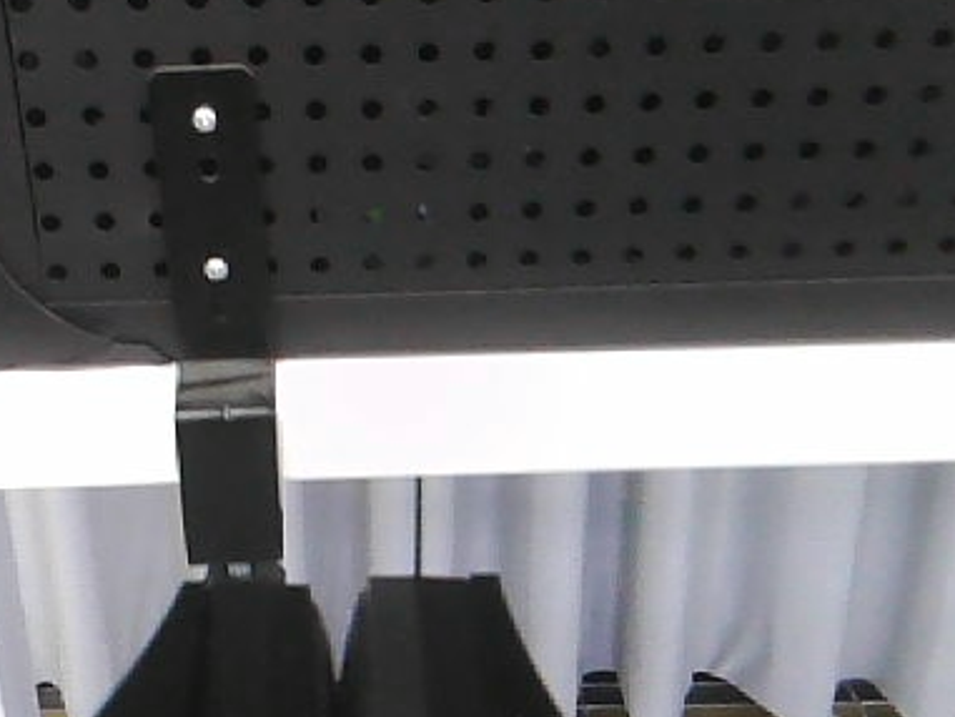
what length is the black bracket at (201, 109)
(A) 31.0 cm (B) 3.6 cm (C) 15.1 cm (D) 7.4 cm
(C) 15.1 cm
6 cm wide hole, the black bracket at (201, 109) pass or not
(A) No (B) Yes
(B) Yes
